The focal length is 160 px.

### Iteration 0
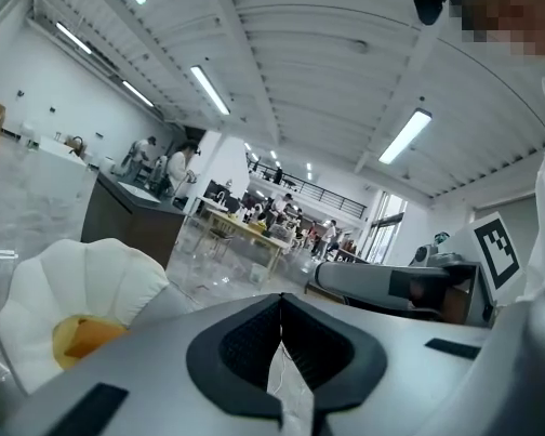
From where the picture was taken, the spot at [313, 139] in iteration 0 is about 3.19m away.

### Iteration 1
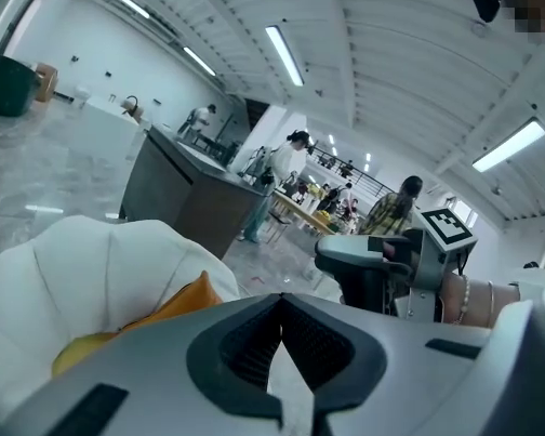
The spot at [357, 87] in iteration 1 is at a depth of 2.02m.
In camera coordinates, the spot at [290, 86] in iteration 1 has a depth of 3.15m.
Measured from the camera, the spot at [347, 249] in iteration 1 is 0.17m away.
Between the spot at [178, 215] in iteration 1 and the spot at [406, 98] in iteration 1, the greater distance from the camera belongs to the spot at [406, 98] in iteration 1.
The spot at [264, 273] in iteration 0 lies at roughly 2.52m from the camera.
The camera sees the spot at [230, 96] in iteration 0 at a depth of 2.87m.
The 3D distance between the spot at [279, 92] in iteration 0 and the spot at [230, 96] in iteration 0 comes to 1.24m.
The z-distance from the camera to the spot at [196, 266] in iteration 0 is 2.13m.
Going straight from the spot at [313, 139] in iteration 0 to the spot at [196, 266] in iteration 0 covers 3.22m.
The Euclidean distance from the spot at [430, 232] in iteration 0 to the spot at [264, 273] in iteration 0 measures 3.46m.
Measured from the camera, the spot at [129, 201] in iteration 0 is 0.86m away.
